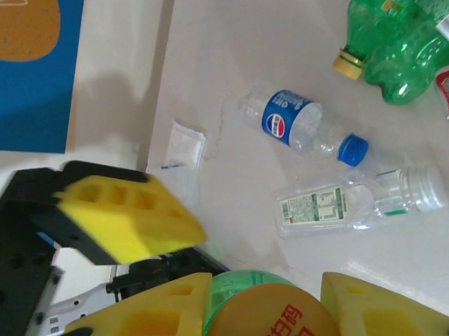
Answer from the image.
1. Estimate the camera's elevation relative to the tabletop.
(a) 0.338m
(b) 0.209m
(a)
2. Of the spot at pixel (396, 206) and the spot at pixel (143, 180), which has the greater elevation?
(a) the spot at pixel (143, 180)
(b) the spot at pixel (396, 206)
(a)
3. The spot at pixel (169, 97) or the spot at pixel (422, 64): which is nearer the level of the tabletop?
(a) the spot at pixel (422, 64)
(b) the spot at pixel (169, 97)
(b)
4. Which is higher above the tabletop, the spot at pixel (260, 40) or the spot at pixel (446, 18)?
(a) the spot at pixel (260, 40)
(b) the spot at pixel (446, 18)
(b)
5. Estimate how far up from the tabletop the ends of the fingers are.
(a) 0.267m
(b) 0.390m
(a)
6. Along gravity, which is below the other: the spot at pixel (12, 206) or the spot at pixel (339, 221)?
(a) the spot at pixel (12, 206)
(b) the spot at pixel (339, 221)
(b)
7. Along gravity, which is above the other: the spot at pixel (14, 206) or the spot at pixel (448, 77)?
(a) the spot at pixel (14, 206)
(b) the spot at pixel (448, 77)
(a)
